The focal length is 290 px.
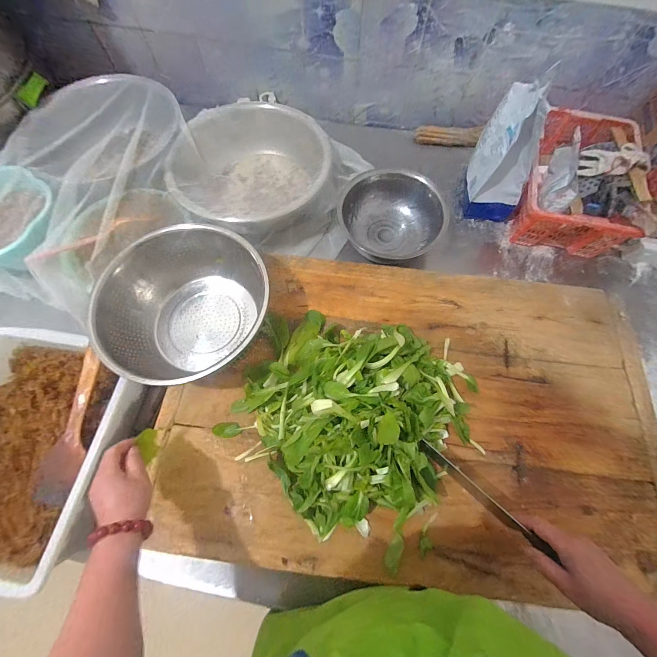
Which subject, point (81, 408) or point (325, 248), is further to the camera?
point (325, 248)

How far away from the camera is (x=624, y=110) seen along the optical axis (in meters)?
0.786

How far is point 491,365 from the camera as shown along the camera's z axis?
58.4 cm

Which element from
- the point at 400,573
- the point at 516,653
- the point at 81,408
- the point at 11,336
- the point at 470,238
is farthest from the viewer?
the point at 470,238

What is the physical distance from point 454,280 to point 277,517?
0.576 meters

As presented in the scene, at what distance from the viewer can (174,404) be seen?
545 millimetres

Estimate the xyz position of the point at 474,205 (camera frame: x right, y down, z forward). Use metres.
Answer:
(0.387, -0.326, 0.776)

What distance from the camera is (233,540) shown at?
471mm

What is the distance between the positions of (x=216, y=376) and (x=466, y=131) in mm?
943

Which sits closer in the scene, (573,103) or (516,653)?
(516,653)

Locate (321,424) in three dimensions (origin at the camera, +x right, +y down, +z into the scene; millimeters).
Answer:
(-11, 152, 462)

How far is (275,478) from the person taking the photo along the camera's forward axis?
0.504 meters

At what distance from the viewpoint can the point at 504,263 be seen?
74.7 cm

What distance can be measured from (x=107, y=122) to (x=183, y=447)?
85.8cm

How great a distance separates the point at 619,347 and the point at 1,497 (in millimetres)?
1170

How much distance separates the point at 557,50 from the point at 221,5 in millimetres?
833

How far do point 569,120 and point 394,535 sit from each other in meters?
1.067

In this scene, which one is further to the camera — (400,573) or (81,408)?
(81,408)

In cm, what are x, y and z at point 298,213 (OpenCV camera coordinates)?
(-6.7, -26.0, 66.2)

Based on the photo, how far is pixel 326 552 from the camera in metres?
0.466

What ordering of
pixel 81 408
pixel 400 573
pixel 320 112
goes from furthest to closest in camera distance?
pixel 320 112, pixel 81 408, pixel 400 573

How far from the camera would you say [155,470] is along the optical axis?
50.0 cm

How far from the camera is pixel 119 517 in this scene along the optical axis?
1.180 ft
